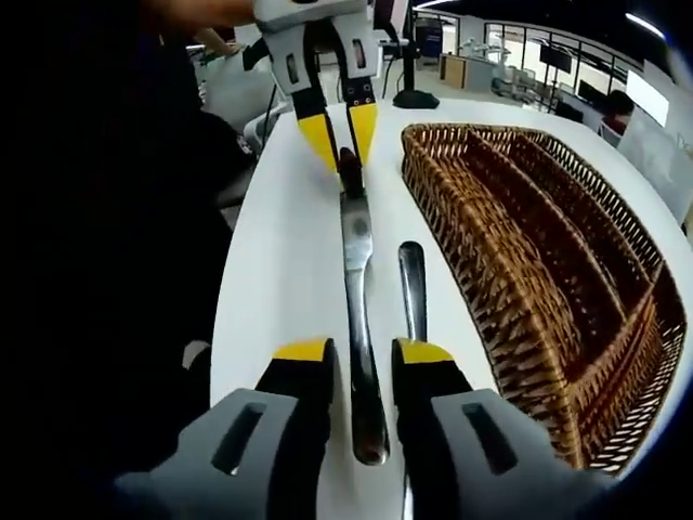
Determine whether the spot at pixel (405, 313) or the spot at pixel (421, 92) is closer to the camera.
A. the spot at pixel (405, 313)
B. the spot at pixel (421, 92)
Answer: A
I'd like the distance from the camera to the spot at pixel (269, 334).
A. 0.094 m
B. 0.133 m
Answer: B
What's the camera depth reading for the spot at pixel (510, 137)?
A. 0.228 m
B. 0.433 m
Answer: A
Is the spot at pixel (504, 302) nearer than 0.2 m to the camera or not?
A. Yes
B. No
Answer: A
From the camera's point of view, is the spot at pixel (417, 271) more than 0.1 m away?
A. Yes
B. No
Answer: A
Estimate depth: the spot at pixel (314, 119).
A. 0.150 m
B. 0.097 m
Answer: A
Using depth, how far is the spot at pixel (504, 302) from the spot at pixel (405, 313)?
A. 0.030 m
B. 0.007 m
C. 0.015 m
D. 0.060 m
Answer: D
